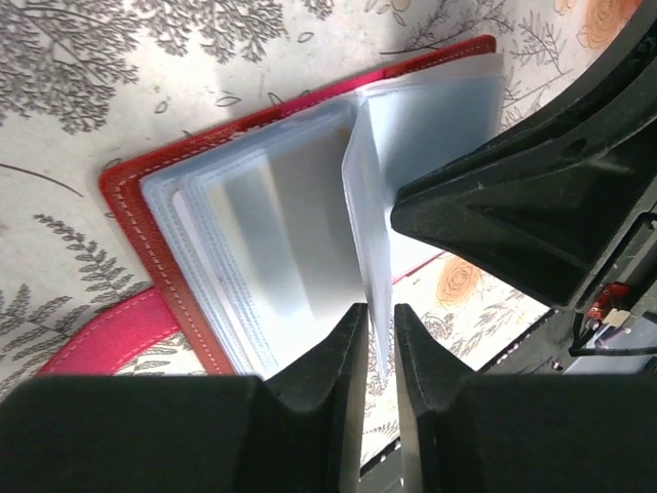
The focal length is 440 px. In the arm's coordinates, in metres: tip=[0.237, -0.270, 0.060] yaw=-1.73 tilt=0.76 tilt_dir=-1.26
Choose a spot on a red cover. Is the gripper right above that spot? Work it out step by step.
Red cover: pixel (119, 180)
Spot straight below the gripper: (314, 254)
Error right in the picture ≈ -0.057 m
Error up in the picture ≈ 0.047 m
Picture right, in the arm's axes = (cos(yaw), sin(yaw)) = (cos(-1.73), sin(-1.73)) = (-0.159, -0.987)
Picture up, in the arm's axes = (-sin(yaw), cos(yaw)) = (0.987, -0.159)
Move = error right × picture right + error up × picture up = -0.057 × (-0.159, -0.987) + 0.047 × (0.987, -0.159) = (0.055, 0.049) m
New position = tip + move = (0.237, -0.270) + (0.055, 0.049) = (0.292, -0.221) m
Length of the move = √(0.055² + 0.049²) = 0.074 m
Lined up (within 0.02 m)? 0.074 ≥ 0.02, so no
